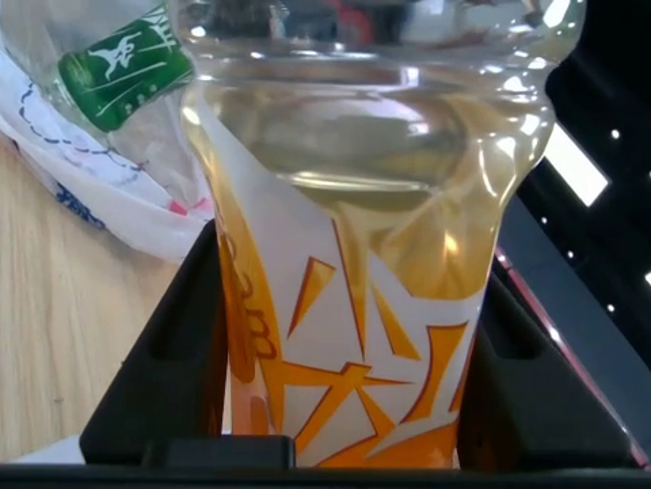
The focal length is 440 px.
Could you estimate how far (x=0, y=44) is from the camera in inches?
11.79

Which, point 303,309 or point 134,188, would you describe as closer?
point 303,309

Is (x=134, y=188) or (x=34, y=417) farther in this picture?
(x=134, y=188)

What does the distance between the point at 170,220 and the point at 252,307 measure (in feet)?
0.850

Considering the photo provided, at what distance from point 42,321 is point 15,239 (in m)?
0.049

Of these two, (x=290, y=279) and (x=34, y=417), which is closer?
(x=290, y=279)

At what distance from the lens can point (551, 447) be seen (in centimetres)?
6.7

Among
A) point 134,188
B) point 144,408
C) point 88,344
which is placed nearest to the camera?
point 144,408

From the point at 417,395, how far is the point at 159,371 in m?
0.047

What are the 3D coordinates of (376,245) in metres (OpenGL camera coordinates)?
(0.009, 0.000, -0.077)

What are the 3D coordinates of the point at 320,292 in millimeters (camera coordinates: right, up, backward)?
(-1, -8, -78)

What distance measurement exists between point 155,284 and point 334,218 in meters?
0.326

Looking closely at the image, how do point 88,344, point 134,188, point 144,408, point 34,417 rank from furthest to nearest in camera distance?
point 134,188 → point 88,344 → point 34,417 → point 144,408

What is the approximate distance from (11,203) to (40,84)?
15.2cm

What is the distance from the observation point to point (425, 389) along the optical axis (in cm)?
8.4

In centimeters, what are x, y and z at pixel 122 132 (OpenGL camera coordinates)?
(-19.9, 11.0, -42.3)

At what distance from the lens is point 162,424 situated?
65 mm

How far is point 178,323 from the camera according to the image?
0.278 feet

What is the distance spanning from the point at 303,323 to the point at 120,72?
348mm

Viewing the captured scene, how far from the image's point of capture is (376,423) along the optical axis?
0.087m

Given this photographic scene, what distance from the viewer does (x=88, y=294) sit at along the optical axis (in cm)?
26.9

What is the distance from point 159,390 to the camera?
0.231ft

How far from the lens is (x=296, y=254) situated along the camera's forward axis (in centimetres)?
7.6
